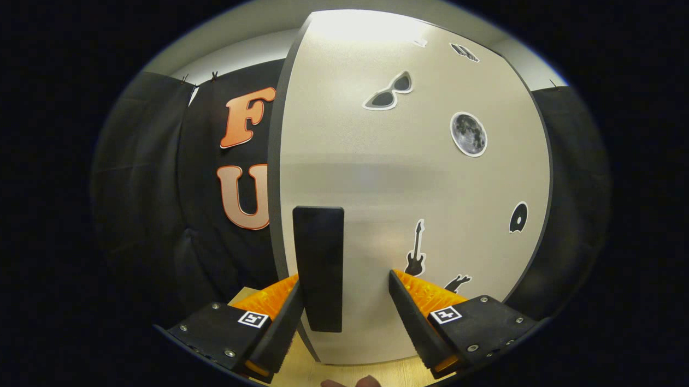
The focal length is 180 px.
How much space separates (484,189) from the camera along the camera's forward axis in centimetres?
13.4

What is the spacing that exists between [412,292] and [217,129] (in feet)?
3.211

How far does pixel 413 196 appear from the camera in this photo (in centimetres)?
13.6

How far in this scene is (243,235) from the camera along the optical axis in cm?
69.9

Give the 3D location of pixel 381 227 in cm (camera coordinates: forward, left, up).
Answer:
(13.8, -2.9, -3.1)

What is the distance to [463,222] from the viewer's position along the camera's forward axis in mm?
138

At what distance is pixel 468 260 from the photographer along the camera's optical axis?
14.2 centimetres

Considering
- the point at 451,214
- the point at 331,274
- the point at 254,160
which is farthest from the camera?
the point at 254,160

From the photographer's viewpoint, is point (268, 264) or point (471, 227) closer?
point (471, 227)

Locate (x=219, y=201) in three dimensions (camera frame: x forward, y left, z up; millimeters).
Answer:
(686, 582, -34)

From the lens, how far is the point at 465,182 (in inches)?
5.28

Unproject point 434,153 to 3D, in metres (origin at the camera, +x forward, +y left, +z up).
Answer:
(0.132, -0.074, 0.039)

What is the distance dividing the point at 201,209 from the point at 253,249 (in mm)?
358

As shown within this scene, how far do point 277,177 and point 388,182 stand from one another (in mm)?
87

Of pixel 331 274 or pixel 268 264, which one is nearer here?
pixel 331 274

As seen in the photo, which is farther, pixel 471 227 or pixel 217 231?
pixel 217 231

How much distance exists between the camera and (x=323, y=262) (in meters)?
0.114

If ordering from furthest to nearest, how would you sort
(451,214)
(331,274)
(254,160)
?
(254,160)
(451,214)
(331,274)

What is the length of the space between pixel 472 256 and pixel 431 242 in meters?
0.063

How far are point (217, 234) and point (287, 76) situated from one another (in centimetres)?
89.0

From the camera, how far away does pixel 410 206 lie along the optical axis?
13.7 cm

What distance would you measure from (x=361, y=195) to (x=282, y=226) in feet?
0.230

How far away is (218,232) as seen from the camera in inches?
27.52
